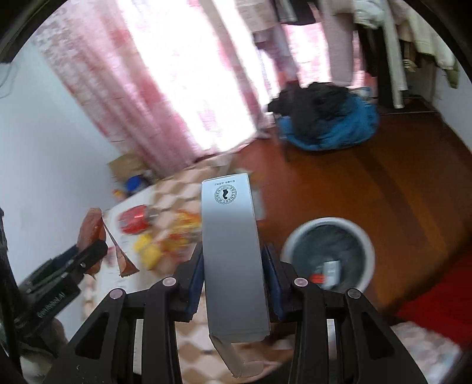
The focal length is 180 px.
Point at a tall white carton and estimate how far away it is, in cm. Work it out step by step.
Position in the image: (232, 254)
Endpoints: (203, 263), (261, 255)
Span in pixels = sqrt((261 - 203)**2 + (263 - 255)**2) = 59 px
Physical span ~ 3.5 cm
Distance from the camera = focal length * physical span / span in pixels = 180 * 3.5 / 59 = 10.7 cm
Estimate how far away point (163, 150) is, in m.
0.984
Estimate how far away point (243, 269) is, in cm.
10.1
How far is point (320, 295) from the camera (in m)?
0.066
